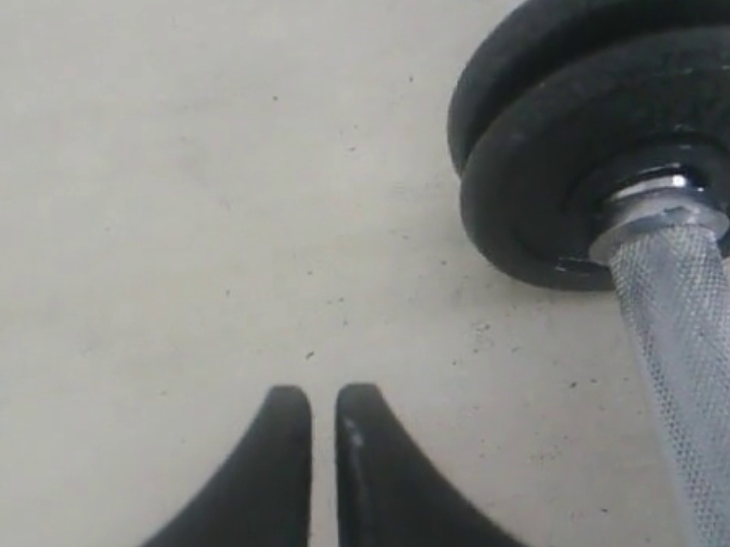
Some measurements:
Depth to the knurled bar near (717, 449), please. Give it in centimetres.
Looks like 18.1 cm.
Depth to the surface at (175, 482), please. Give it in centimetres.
Looks like 23.7 cm.
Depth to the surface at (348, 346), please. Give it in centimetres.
Looks like 24.9 cm.
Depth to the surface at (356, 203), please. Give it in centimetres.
Looks like 26.8 cm.
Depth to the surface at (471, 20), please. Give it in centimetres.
Looks like 29.3 cm.
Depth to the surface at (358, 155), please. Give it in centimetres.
Looks like 27.6 cm.
